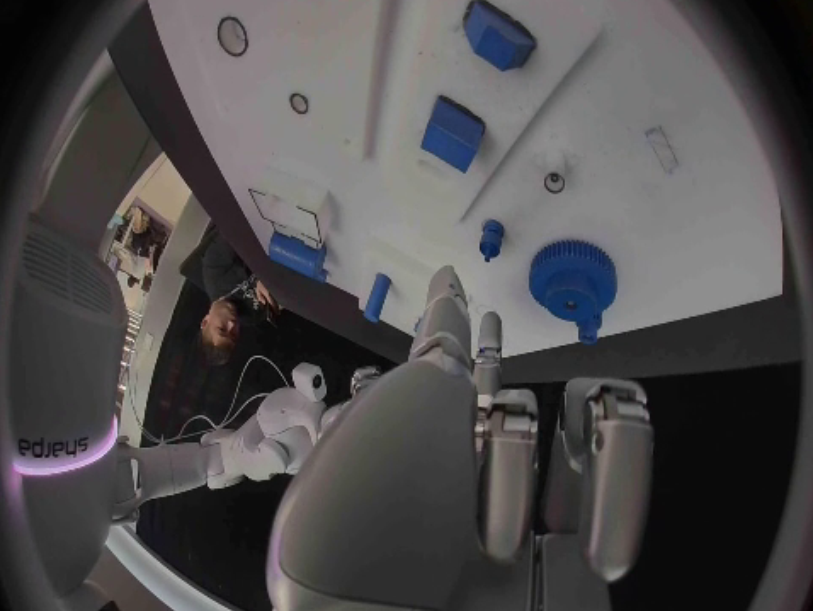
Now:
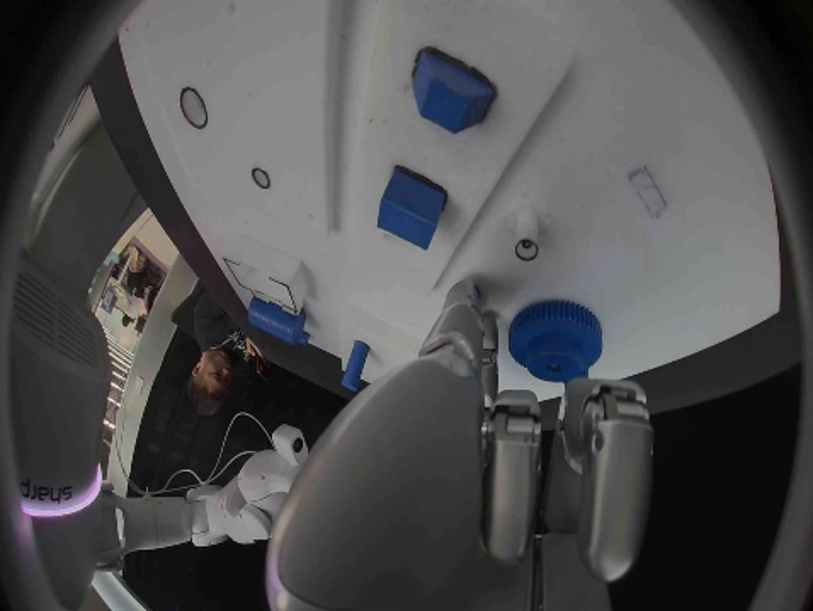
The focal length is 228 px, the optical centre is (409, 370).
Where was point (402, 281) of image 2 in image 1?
[432, 209]
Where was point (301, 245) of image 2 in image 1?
[331, 174]
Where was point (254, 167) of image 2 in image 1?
[293, 92]
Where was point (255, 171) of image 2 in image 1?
[294, 96]
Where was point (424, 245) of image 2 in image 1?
[463, 168]
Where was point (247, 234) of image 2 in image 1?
[273, 165]
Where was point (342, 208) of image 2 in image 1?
[379, 135]
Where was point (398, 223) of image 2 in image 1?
[442, 145]
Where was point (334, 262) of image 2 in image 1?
[363, 191]
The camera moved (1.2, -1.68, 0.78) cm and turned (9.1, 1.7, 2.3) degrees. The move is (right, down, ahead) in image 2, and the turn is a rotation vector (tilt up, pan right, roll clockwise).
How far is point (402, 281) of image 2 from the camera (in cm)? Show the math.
Match in image 1: (432, 209)
Lens distortion: too large to triangulate
Depth ≈ 13.2 cm
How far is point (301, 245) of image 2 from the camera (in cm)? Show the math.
Match in image 1: (331, 174)
Lens distortion: too large to triangulate
Depth ≈ 14.0 cm
